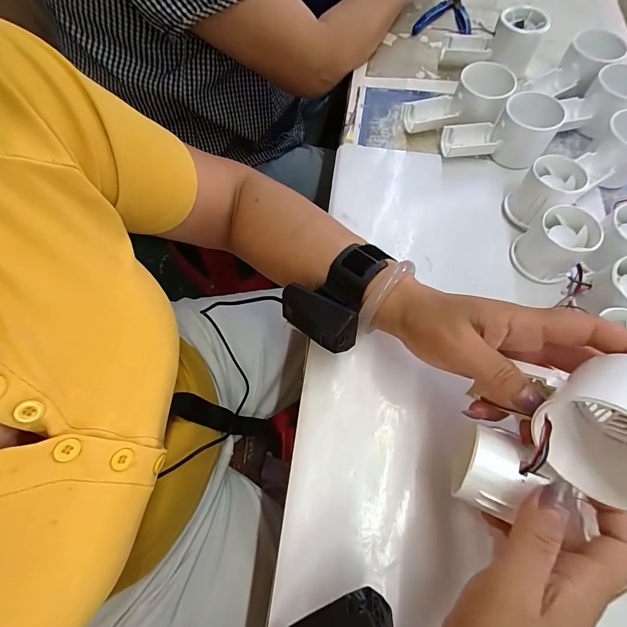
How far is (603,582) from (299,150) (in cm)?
67.8

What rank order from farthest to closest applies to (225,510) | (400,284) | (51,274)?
(225,510) > (400,284) > (51,274)

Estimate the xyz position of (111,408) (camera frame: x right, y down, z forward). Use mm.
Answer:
(-123, 58, 216)

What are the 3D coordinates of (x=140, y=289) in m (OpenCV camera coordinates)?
(-0.122, -0.016, 0.251)

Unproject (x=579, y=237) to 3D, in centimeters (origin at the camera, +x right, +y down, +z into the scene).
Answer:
(24.3, -6.9, 32.5)

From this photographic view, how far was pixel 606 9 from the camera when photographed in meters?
0.524

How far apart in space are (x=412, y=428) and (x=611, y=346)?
0.154m

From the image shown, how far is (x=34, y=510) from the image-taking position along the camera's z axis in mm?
180

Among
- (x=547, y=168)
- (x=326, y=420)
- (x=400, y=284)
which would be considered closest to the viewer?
(x=400, y=284)

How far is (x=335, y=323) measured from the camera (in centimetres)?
26.3

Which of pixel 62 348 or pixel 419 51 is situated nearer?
pixel 62 348

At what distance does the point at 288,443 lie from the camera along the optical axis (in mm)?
882

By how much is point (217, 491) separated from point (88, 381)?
0.277m

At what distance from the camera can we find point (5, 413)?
0.569ft

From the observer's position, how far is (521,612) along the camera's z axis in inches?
6.62

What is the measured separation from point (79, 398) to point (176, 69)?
436 millimetres

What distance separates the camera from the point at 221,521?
0.410 meters

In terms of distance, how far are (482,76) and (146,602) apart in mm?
657

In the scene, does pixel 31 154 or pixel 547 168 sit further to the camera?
pixel 547 168

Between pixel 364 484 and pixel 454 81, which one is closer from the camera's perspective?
pixel 364 484

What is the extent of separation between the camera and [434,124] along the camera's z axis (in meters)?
0.405

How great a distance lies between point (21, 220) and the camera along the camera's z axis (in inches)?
7.14

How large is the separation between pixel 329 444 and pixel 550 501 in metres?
0.158
